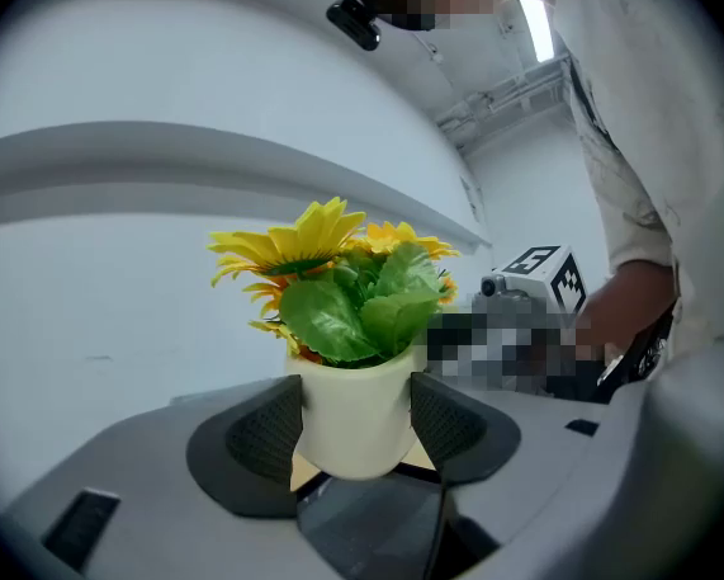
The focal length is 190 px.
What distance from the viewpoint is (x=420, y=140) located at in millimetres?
1192

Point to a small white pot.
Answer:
[355,411]

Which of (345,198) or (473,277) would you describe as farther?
(473,277)

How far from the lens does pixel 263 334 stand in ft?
1.588

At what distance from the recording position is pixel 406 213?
3.330ft

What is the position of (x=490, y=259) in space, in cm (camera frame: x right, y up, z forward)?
(170.1, 38.9, 225.5)

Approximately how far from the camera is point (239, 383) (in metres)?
0.419

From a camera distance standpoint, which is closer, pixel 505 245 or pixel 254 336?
pixel 254 336

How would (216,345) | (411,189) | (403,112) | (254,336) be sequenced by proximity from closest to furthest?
(216,345), (254,336), (411,189), (403,112)

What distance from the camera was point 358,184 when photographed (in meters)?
0.656

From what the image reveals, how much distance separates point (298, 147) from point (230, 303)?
0.473 metres

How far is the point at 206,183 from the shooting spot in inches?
16.07

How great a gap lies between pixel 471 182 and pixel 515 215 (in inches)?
29.94

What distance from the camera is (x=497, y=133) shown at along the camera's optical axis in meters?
1.999

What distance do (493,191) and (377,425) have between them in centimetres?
323.3

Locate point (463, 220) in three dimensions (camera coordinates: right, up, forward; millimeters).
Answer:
(830, 561, 1398)

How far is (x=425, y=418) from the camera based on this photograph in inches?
3.20

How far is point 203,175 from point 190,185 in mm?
49
